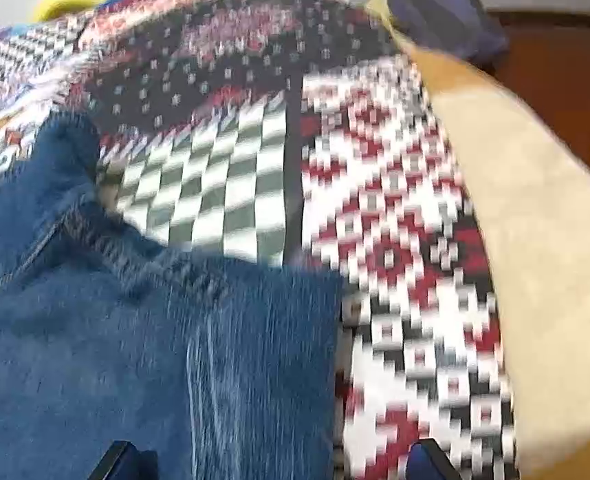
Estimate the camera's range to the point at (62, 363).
approximately 5.9 inches
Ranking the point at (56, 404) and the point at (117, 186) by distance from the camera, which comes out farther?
the point at (117, 186)
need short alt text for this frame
Blue denim garment on checkered patterned fabric
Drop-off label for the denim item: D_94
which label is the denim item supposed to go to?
D_94
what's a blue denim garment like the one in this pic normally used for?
It's worn as clothing.
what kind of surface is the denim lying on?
Patterned fabric with checks
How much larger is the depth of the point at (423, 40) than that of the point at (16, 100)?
approximately 32.6 inches
